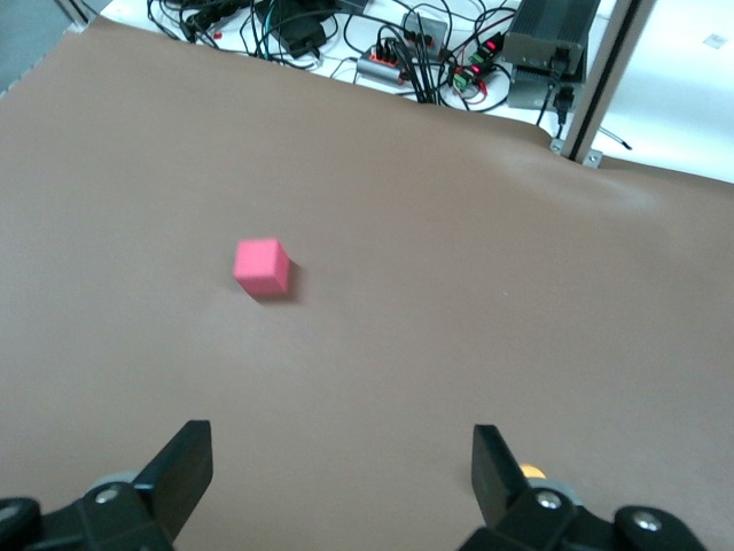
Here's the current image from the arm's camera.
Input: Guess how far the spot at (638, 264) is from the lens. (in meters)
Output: Approx. 0.616 meters.
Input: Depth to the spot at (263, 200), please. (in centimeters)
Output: Approx. 75.4 centimeters.
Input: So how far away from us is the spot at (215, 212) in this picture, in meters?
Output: Approx. 0.755 meters.
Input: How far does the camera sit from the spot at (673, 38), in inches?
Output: Approx. 31.6 inches.
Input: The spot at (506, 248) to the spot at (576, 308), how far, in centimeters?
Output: Approx. 12.8 centimeters.
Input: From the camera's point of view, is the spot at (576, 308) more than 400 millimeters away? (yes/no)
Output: Yes.
